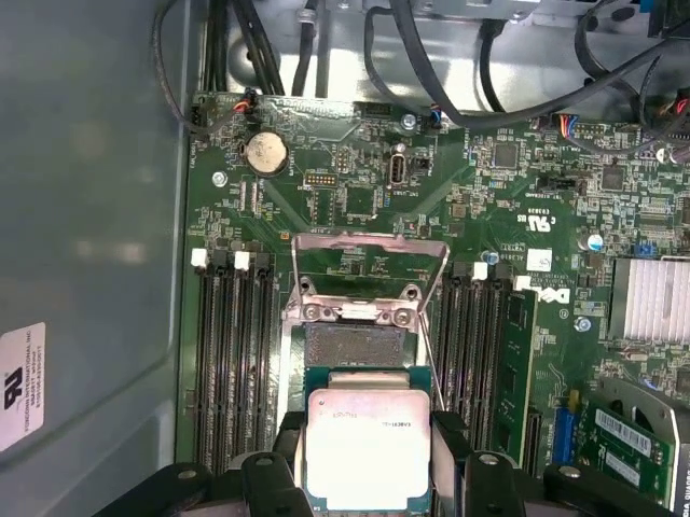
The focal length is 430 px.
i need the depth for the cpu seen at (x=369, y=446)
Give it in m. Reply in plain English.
From the lens, the cpu seen at (x=369, y=446) is about 0.148 metres away.
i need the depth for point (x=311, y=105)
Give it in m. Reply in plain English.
From the lens, point (x=311, y=105) is about 0.219 metres away.
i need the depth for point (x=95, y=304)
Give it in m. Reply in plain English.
From the lens, point (x=95, y=304) is about 0.145 metres away.
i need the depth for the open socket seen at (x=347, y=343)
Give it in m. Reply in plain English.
From the lens, the open socket seen at (x=347, y=343) is about 0.221 metres away.
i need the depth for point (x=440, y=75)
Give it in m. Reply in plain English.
From the lens, point (x=440, y=75) is about 0.232 metres away.
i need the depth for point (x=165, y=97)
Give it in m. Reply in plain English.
From the lens, point (x=165, y=97) is about 0.189 metres away.
